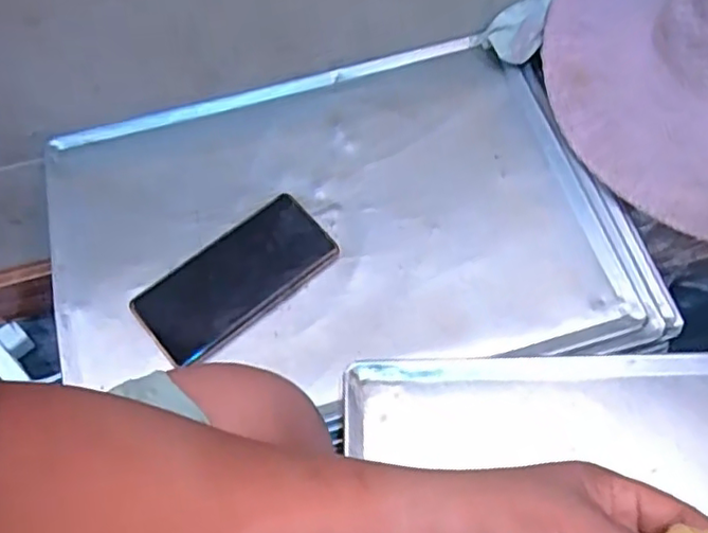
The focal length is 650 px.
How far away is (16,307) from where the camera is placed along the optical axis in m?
0.810

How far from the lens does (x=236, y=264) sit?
0.538 meters

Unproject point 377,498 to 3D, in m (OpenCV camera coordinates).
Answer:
(0.010, 0.101, 0.284)

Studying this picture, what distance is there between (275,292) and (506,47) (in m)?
0.309

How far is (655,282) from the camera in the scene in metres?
0.537

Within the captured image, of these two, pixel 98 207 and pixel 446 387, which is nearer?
pixel 446 387

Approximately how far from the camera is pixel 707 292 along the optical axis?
27.72 inches

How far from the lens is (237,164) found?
593 mm

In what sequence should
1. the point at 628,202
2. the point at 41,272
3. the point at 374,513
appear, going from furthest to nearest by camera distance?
the point at 41,272 > the point at 628,202 > the point at 374,513

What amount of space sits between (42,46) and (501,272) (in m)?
0.418

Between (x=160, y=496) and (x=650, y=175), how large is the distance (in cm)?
45.7

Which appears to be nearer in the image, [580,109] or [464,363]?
[464,363]

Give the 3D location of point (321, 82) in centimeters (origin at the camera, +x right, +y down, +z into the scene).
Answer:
(-3.1, -17.4, 61.8)

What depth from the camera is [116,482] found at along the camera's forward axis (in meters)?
0.275

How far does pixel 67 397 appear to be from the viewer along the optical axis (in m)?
0.309

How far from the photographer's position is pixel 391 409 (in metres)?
0.458

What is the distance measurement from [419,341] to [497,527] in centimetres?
25.8

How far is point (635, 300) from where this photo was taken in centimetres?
51.8

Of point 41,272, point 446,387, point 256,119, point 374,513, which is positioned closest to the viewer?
point 374,513

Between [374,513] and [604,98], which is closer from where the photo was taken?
[374,513]

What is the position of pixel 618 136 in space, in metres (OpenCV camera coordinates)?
(0.226, -0.111, 0.559)

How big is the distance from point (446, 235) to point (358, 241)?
77mm

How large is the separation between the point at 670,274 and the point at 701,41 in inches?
8.63
